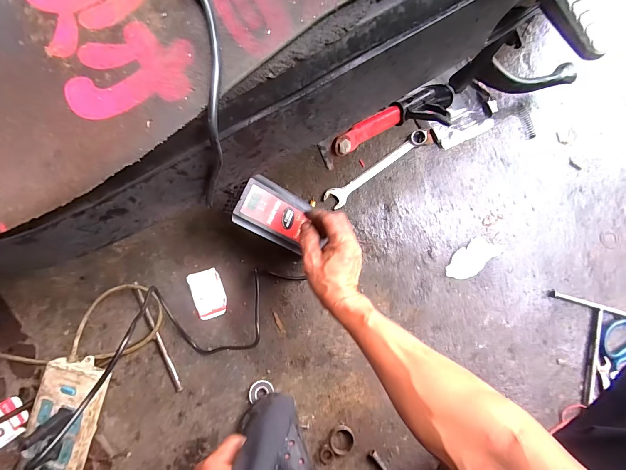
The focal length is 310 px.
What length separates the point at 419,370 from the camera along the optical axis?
0.30 meters

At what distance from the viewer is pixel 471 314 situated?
573mm

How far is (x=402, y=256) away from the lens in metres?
0.58

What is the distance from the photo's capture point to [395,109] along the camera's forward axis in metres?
0.41

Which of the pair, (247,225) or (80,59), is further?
(247,225)

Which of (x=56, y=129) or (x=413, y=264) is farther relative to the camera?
(x=413, y=264)

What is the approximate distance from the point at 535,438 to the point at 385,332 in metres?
0.15

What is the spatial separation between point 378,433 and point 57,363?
0.51 meters

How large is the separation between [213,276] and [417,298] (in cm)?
37.3

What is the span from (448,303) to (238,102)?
20.32 inches

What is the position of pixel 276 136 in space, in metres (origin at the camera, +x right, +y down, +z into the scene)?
(-0.032, -0.084, 0.268)

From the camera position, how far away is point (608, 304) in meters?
0.58

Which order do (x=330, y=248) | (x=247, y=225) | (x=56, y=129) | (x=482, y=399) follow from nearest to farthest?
(x=56, y=129) → (x=482, y=399) → (x=330, y=248) → (x=247, y=225)

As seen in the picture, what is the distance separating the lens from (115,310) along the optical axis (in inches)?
20.65

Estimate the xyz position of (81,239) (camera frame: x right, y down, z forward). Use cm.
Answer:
(-19.8, 0.4, 26.6)

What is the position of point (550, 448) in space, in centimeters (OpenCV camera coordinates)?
(17.4, 15.7, 22.9)

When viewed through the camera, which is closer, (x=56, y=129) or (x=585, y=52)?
(x=56, y=129)

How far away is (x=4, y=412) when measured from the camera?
18.58 inches

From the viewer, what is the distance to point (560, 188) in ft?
2.02

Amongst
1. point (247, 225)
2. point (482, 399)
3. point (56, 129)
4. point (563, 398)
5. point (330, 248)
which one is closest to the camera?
point (56, 129)

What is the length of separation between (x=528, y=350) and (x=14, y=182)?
2.408ft

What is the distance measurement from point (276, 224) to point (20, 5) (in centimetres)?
33.2

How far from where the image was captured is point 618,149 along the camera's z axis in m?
0.63
